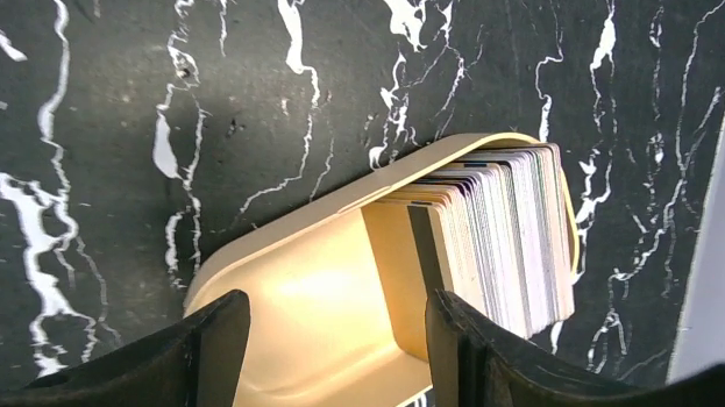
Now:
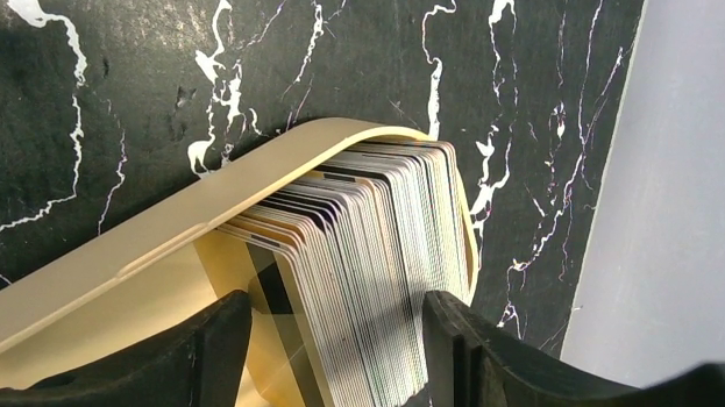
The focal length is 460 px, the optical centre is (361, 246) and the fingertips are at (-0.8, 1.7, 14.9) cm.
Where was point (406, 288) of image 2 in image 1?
[520, 249]
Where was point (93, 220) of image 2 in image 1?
[308, 193]
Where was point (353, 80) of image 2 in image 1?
[483, 110]
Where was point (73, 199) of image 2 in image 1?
[299, 179]
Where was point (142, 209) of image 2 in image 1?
[337, 188]
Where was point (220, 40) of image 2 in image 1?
[396, 81]
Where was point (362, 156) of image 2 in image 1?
[491, 154]
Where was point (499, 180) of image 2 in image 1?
[601, 196]
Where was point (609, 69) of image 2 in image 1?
[706, 105]
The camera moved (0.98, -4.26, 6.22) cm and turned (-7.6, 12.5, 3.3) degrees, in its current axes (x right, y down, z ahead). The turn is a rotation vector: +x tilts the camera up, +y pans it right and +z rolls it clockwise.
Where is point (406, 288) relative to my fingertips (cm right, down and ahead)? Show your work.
Same point in image 1: (520, 249)
Lens distortion: small
Corrected for the turn = (520, 249) rotated by (7.6, -12.5, -3.3) degrees = (413, 183)
Shift in y = 183 - 288 = -105 px
Pixels from centre = 183 - 246 = -63 px
Depth = (focal length * move down - pixels from centre * move ahead) / shift = (460 * (-4.26) - (-63) * 6.22) / (-105) = (-1959.6 - (-391.86)) / (-105) = -1567.74 / (-105) = 14.9 cm
Right of the camera = (x - centre x) * depth / focal length = (406 - 361) * 14.9 / 460 = 1.5 cm
Down from the camera = (y - centre y) * depth / focal length = (288 - 246) * 14.9 / 460 = 1.4 cm
From the fingertips = (right, down, depth) - fingertips = (1.5, 1.4, 14.9) - (-0.8, 1.7, 14.9) = (2.3, -0.3, 0.0) cm
Would closing now pinch that exact spot? maybe
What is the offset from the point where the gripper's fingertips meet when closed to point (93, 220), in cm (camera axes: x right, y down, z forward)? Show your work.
Same point in image 1: (308, 193)
Lens distortion: small
Corrected for the turn = (308, 193) rotated by (7.6, -12.5, -3.3) degrees = (194, 132)
Shift in x = 194 - 93 = 101 px
Pixels from centre = 194 - 361 = -167 px
Depth = (focal length * move right - pixels from centre * move ahead) / shift = (460 * 0.98 - (-167) * 6.22) / 101 = (450.8 - (-1038.74)) / 101 = 1489.54 / 101 = 14.7 cm
Right of the camera = (x - centre x) * depth / focal length = (93 - 361) * 14.7 / 460 = -8.6 cm
Down from the camera = (y - centre y) * depth / focal length = (220 - 246) * 14.7 / 460 = -0.8 cm
From the fingertips = (right, down, depth) - fingertips = (-8.6, -0.8, 14.7) - (-0.8, 1.7, 14.9) = (-7.8, -2.5, -0.2) cm
Would closing now pinch that exact spot? no
